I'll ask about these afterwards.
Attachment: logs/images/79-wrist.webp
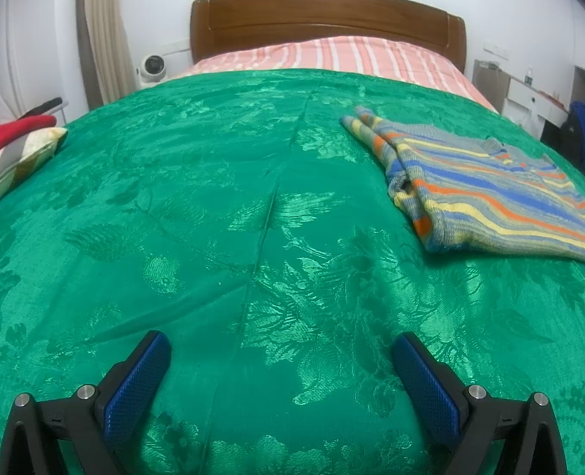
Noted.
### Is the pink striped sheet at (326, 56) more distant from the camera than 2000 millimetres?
nope

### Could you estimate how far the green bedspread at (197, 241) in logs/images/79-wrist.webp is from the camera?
129 millimetres

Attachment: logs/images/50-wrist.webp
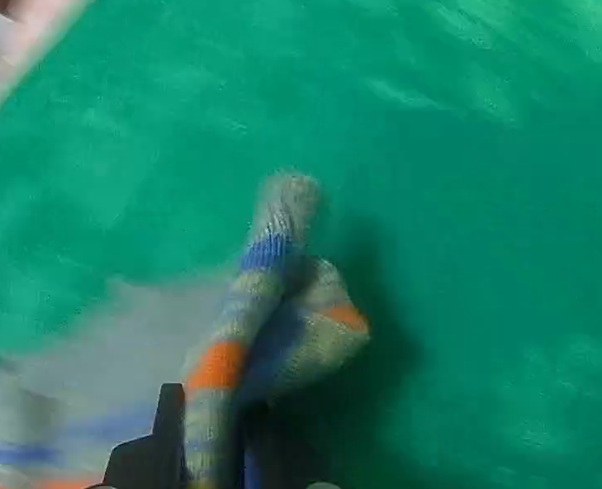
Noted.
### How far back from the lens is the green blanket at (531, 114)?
129 millimetres

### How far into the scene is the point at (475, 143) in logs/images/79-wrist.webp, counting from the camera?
314 millimetres

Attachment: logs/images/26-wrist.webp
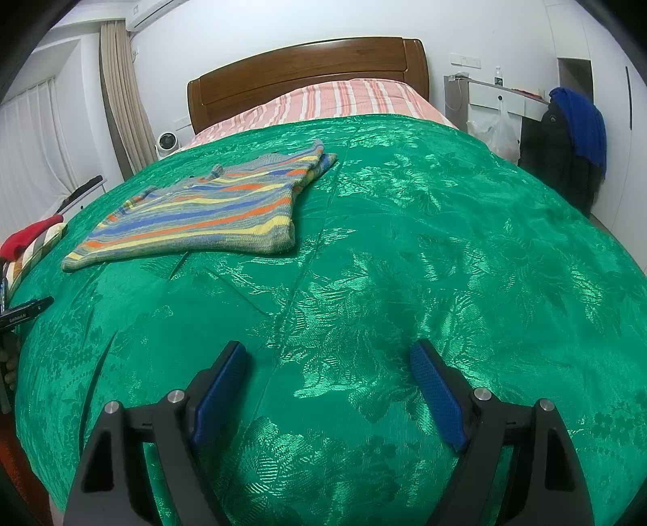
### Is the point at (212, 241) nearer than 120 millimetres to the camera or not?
nope

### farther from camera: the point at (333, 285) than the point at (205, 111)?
nope

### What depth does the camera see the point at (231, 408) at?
83 millimetres

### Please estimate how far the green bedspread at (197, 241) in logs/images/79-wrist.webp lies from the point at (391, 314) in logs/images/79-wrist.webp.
97 millimetres

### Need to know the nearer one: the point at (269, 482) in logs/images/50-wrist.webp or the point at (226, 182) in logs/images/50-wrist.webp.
the point at (269, 482) in logs/images/50-wrist.webp

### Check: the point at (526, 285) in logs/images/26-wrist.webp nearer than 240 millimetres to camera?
yep

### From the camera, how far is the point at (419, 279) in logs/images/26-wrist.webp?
126 millimetres

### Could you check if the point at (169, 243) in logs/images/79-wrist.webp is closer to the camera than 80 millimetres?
nope

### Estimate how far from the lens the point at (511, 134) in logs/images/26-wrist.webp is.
1006 millimetres

